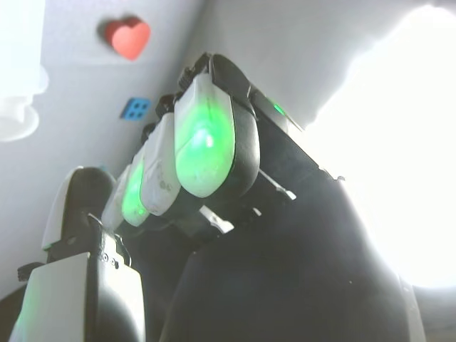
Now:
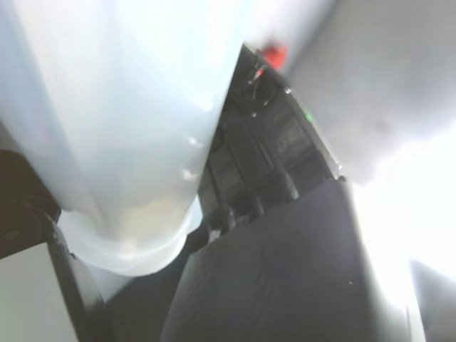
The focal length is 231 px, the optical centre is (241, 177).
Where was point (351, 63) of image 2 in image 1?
[233, 55]
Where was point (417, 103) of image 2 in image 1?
[288, 90]
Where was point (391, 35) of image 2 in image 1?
[259, 33]
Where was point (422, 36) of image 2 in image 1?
[281, 34]
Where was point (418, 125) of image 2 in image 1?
[293, 109]
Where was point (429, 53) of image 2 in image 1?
[288, 48]
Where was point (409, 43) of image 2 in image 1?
[273, 40]
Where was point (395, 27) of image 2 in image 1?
[260, 26]
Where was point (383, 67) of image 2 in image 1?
[257, 59]
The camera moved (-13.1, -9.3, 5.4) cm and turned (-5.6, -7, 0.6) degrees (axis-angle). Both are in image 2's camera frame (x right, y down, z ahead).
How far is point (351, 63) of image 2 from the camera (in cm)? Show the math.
In image 1: (233, 55)
Lens distortion: small
Without the rotation = (233, 55) rotated by (5.6, 7, -0.6) degrees = (260, 24)
Parallax in x = 260 - 351 = -91 px
Pixels from centre = 260 - 241 = 19 px
Depth = (focal length * move right - pixels from centre * move ahead) / parallax = (231 * (-13.1) - 19 * 5.4) / (-91) = (-3026.1 - 102.6) / (-91) = -3128.7 / (-91) = 34.4 cm
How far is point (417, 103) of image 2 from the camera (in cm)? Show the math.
In image 1: (288, 90)
Lens distortion: small
Without the rotation = (288, 90) rotated by (5.6, 7, -0.6) degrees = (320, 59)
Parallax in x = 320 - 417 = -97 px
Pixels from centre = 320 - 241 = 79 px
Depth = (focal length * move right - pixels from centre * move ahead) / parallax = (231 * (-13.1) - 79 * 5.4) / (-97) = (-3026.1 - 426.6) / (-97) = -3452.7 / (-97) = 35.6 cm
